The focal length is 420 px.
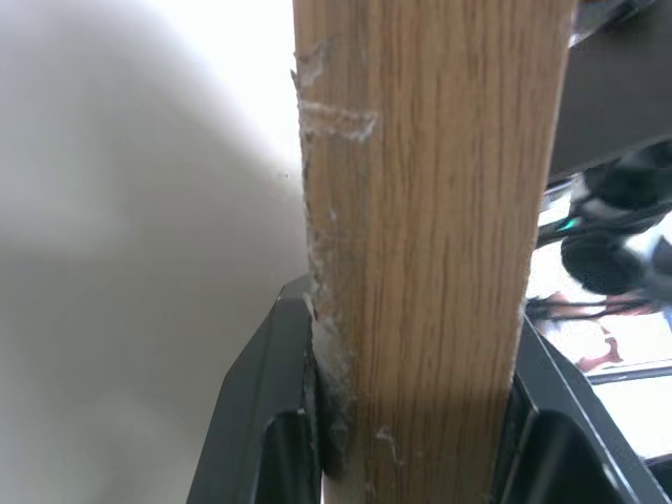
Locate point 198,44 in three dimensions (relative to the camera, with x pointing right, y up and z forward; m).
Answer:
(-0.053, 0.081, 0.159)

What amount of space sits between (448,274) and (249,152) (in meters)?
0.130

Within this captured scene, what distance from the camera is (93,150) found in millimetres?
116

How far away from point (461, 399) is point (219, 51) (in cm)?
16.4

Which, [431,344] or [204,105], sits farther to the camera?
[204,105]

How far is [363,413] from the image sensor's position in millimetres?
59

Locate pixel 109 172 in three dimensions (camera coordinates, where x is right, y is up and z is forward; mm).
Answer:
(-65, 23, 118)

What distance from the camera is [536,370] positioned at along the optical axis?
0.061 m

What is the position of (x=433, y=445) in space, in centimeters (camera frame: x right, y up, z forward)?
(1.4, -2.8, 6.0)

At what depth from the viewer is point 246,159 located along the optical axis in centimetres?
16.3

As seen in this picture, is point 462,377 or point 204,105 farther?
point 204,105

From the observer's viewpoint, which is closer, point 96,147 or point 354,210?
point 354,210

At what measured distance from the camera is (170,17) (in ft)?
0.498

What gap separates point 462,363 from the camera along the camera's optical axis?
56mm

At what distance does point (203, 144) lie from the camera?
0.148m

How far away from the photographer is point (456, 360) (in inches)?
2.21

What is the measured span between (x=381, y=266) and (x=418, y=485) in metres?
0.036

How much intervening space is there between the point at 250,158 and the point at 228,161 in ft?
0.039

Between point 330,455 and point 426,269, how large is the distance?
3.4 centimetres

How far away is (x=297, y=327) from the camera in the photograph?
0.223 ft
